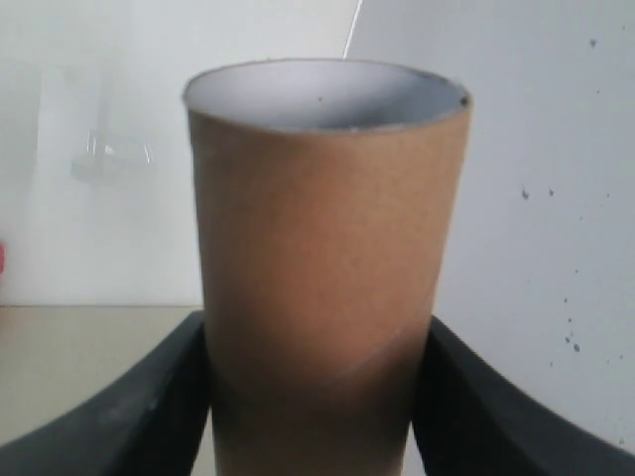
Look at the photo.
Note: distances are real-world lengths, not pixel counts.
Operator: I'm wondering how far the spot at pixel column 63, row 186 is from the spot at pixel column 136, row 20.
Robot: 10.1 in
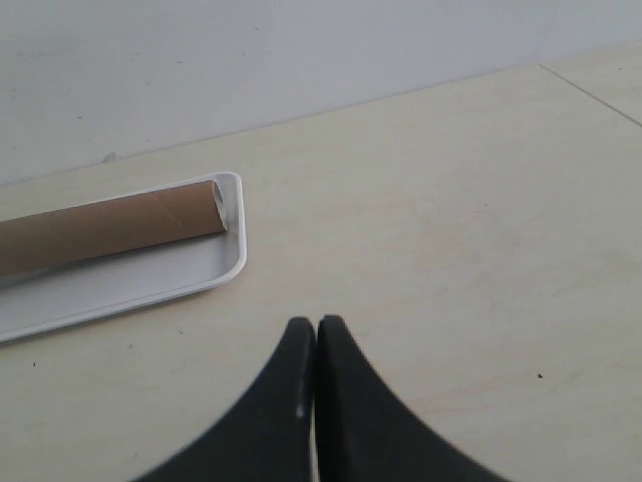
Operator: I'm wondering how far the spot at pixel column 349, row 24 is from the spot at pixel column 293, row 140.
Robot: 6.4 in
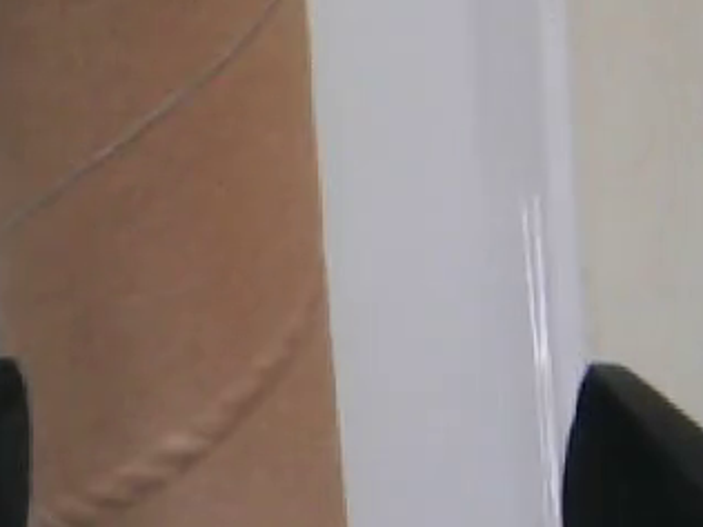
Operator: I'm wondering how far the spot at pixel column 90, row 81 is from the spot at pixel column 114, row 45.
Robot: 0.2 in
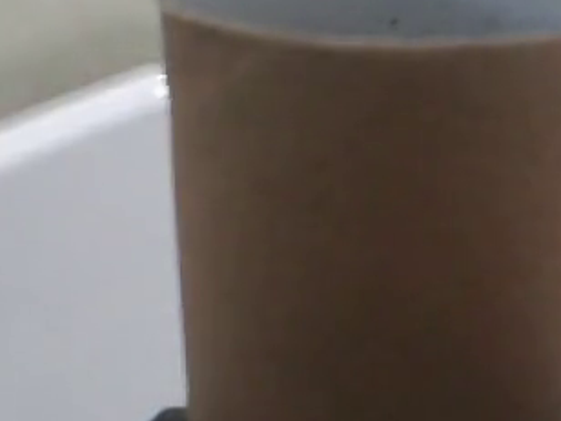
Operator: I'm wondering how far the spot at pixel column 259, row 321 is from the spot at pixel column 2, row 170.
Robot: 13.6 in
